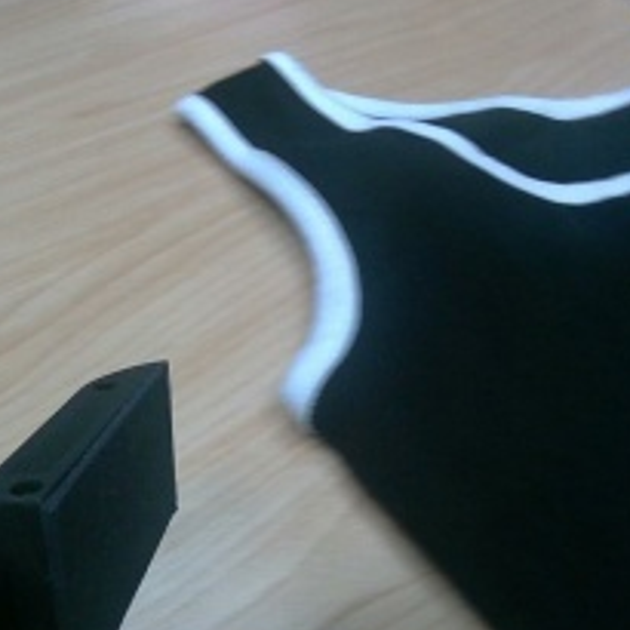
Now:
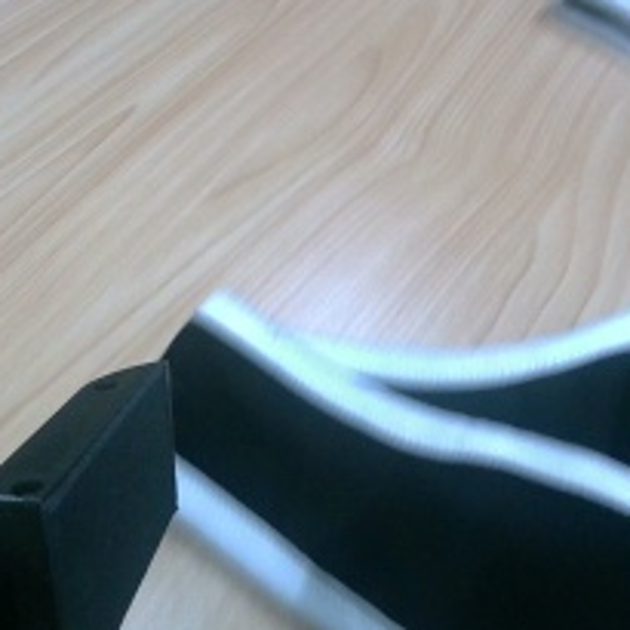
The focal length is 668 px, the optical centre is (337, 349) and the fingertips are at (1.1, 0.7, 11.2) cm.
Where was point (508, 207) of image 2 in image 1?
[498, 61]
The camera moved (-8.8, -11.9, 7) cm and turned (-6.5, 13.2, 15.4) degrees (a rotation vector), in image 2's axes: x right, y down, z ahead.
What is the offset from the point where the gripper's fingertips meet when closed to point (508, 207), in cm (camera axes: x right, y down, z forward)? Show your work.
Match in image 1: (498, 61)
Lens distortion: small
Corrected for the turn = (498, 61) rotated by (6.5, -13.2, -15.4) degrees = (252, -42)
Shift in x = 252 - 508 = -256 px
Pixels from centre = 252 - 337 = -85 px
Depth = (focal length · move right - pixels from centre · move ahead) / shift = (668 · (-8.8) - (-85) · 7) / (-256) = (-5878.4 - (-595)) / (-256) = -5283.4 / (-256) = 20.6 cm
Right of the camera = (x - centre x) · depth / focal length = (508 - 337) · 20.6 / 668 = 5.3 cm
Down from the camera = (y - centre y) · depth / focal length = (207 - 349) · 20.6 / 668 = -4.4 cm
From the fingertips = (right, down, depth) - fingertips = (5.3, -4.4, 20.6) - (1.1, 0.7, 11.2) = (4.2, -5.1, 9.4) cm
Between the fingers? no
